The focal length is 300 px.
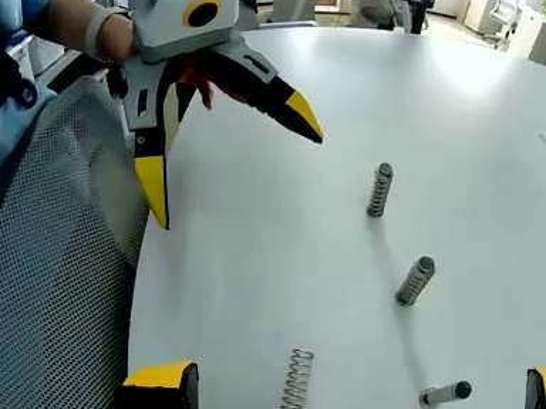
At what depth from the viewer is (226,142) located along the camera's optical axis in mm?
364

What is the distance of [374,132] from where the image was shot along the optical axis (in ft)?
1.165

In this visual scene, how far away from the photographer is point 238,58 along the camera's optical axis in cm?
22.9

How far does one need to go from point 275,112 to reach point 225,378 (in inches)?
8.46

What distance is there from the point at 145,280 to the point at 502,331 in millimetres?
317

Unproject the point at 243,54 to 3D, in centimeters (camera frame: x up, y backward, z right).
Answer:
(12.5, -23.3, -3.1)

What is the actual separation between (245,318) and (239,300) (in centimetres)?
1.6

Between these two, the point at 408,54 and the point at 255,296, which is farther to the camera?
the point at 408,54

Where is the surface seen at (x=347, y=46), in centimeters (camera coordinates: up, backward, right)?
(33.7, -55.9, 13.6)

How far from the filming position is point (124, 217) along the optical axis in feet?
1.066

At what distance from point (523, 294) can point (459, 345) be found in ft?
0.298

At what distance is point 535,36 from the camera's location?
78.89 inches

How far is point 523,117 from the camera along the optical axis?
0.383m

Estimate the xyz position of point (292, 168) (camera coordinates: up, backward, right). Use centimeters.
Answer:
(3.9, -32.4, 2.0)

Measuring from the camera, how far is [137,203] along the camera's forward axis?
344 mm

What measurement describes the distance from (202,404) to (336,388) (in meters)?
0.100

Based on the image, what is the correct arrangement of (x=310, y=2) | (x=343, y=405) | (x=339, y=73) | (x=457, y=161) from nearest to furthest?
(x=343, y=405)
(x=457, y=161)
(x=339, y=73)
(x=310, y=2)

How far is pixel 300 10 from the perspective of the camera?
204.9 centimetres

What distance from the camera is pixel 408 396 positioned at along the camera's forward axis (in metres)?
0.166

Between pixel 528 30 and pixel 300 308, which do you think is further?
pixel 528 30

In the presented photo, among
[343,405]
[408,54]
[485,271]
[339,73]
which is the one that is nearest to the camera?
[343,405]

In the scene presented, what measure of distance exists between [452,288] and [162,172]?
0.798ft

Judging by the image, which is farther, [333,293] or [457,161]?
[457,161]
